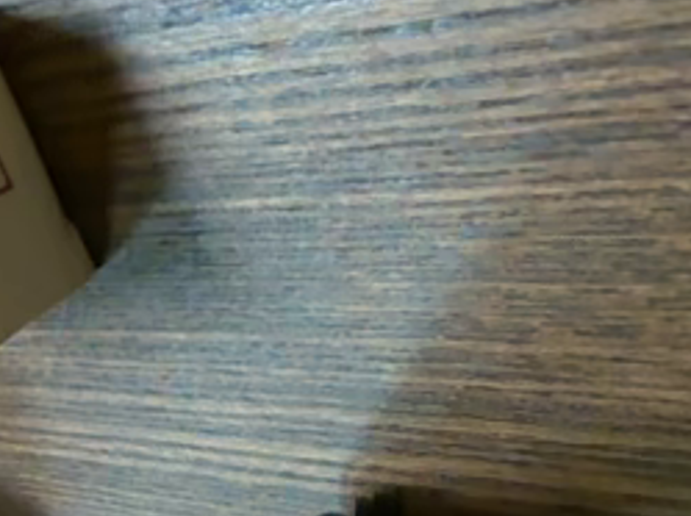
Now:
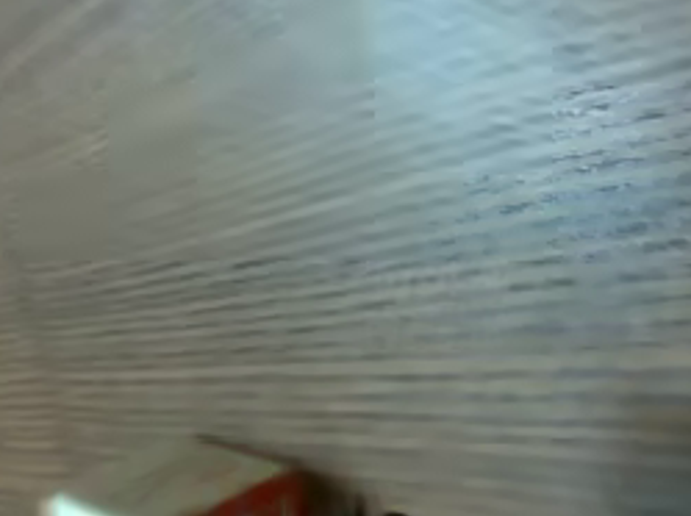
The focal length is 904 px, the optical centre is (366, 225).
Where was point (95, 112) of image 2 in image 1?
out of view
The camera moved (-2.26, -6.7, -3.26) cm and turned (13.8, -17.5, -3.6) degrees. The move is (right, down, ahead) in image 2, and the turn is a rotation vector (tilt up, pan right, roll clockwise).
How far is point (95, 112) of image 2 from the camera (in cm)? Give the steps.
Same point in image 1: out of view, so can't triangulate
Estimated depth ≈ 16.9 cm
